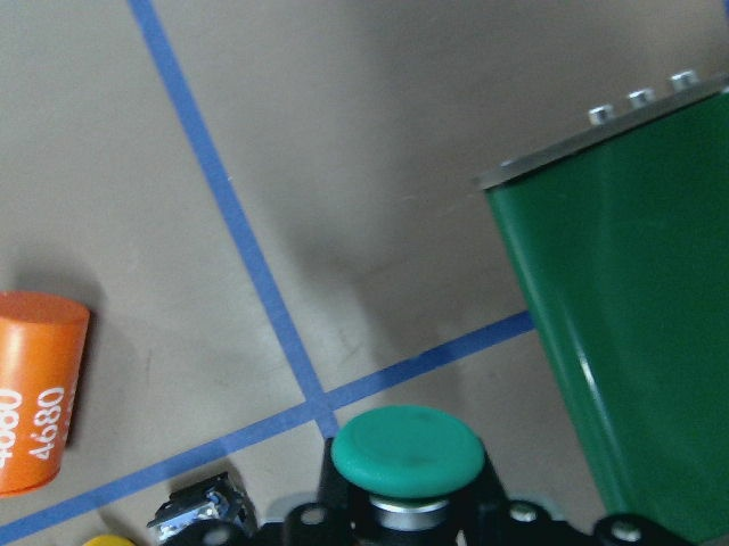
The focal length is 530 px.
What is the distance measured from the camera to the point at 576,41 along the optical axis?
0.763ft

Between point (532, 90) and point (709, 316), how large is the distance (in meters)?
0.121

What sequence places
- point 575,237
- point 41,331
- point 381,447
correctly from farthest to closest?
point 41,331 → point 575,237 → point 381,447

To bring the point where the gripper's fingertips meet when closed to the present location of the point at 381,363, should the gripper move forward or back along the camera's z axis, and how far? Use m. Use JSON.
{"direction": "forward", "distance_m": 0.096}

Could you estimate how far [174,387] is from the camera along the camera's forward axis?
0.261 m

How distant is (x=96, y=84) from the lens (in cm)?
24.0

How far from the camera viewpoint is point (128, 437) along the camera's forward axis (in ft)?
0.871

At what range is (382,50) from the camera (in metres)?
0.235

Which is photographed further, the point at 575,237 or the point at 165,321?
the point at 165,321

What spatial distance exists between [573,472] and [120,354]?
0.232 meters

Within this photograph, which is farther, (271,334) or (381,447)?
(271,334)

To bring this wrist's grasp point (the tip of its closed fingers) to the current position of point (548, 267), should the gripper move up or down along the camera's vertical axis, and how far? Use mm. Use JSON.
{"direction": "up", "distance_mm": 60}

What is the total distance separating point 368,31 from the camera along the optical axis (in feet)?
0.768

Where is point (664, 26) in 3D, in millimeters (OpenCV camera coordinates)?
(130, -108, 231)

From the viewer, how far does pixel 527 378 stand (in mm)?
255

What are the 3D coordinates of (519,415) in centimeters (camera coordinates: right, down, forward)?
(7.4, 7.0, 25.8)

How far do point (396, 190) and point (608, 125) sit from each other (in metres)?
0.100

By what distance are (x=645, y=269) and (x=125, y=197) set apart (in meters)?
0.221

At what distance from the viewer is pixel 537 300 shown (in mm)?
183

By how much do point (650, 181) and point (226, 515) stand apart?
22.6 cm

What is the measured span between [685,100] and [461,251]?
10.9 cm

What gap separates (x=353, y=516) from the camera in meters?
0.138

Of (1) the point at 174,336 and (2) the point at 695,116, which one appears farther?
(1) the point at 174,336

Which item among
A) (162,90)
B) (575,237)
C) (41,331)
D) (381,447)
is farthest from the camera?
(162,90)

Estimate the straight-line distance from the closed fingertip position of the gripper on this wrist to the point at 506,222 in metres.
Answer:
0.085

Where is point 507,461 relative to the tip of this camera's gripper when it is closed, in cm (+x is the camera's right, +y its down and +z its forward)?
(5.7, 3.6, 10.2)

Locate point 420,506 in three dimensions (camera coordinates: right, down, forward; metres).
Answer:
(0.013, 0.060, 0.135)
